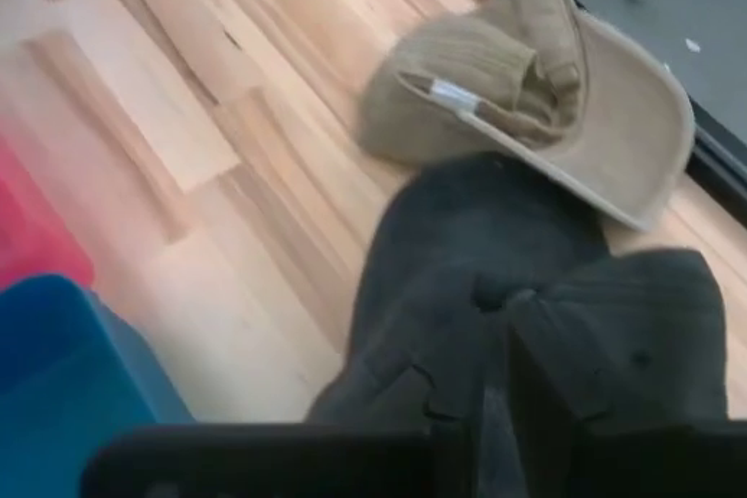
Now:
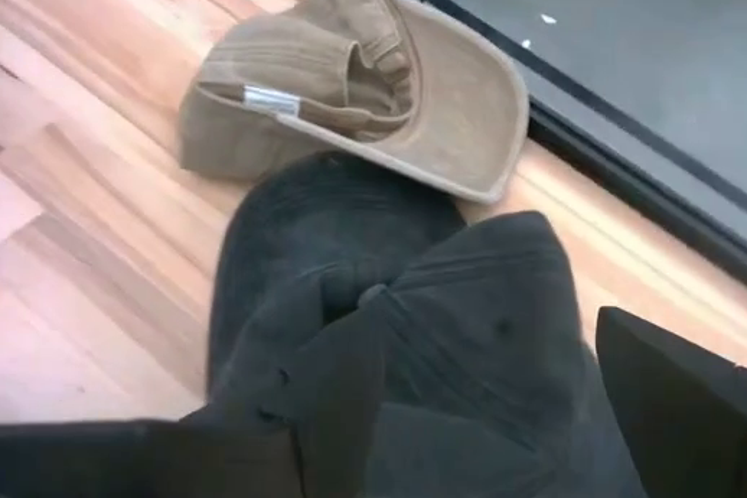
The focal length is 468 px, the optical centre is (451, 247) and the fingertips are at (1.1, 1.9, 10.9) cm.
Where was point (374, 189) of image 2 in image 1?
[528, 196]
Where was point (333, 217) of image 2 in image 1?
[489, 215]
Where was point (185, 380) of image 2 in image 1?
[330, 337]
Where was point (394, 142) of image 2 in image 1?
[554, 153]
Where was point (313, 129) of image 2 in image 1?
[490, 129]
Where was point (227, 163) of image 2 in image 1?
[399, 147]
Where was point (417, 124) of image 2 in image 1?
[577, 140]
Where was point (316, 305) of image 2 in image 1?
[466, 297]
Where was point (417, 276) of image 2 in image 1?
[568, 290]
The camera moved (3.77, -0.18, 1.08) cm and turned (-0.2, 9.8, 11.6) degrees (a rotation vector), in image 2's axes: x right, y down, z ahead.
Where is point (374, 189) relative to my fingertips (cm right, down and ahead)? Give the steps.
In image 1: (528, 196)
Lens distortion: small
Corrected for the turn = (528, 196) rotated by (0.2, -9.8, -11.6) degrees = (436, 189)
Disparity in x = 436 − 374 = 62 px
Pixels from centre = 436 − 451 = -15 px
Depth = (focal length × move right − pixels from centre × move ahead) / disparity = (468 × 3.77 − (-15) × 1.08) / 62 = (1764.36 − (-16.2)) / 62 = 1780.56 / 62 = 28.7 cm
Right of the camera = (x − centre x) × depth / focal length = (374 − 451) × 28.7 / 468 = -4.7 cm
Down from the camera = (y − centre y) × depth / focal length = (189 − 247) × 28.7 / 468 = -3.6 cm
From the fingertips = (right, down, depth) − fingertips = (-4.7, -3.6, 28.7) − (1.1, 1.9, 10.9) = (-5.8, -5.5, 17.8) cm
Between the fingers? no
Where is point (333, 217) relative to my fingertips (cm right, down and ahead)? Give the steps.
In image 1: (489, 215)
Lens distortion: small
Corrected for the turn = (489, 215) rotated by (0.2, -9.8, -11.6) degrees = (402, 214)
Disparity in x = 402 − 333 = 69 px
Pixels from centre = 402 − 451 = -49 px
Depth = (focal length × move right − pixels from centre × move ahead) / disparity = (468 × 3.77 − (-49) × 1.08) / 69 = (1764.36 − (-52.92)) / 69 = 1817.28 / 69 = 26.3 cm
Right of the camera = (x − centre x) × depth / focal length = (333 − 451) × 26.3 / 468 = -6.6 cm
Down from the camera = (y − centre y) × depth / focal length = (217 − 247) × 26.3 / 468 = -1.7 cm
From the fingertips = (right, down, depth) − fingertips = (-6.6, -1.7, 26.3) − (1.1, 1.9, 10.9) = (-7.7, -3.6, 15.4) cm
Between the fingers? no
